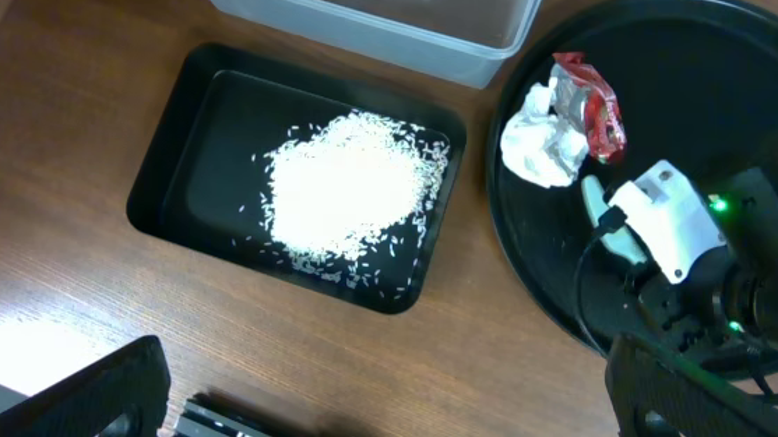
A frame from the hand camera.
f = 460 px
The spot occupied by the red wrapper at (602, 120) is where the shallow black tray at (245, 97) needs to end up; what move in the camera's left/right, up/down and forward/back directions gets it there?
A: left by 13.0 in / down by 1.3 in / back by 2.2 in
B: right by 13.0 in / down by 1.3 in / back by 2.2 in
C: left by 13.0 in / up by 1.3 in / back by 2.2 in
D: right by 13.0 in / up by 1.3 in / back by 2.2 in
B
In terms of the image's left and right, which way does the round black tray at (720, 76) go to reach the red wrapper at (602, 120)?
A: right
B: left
B
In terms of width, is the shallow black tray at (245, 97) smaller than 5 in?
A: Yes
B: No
B
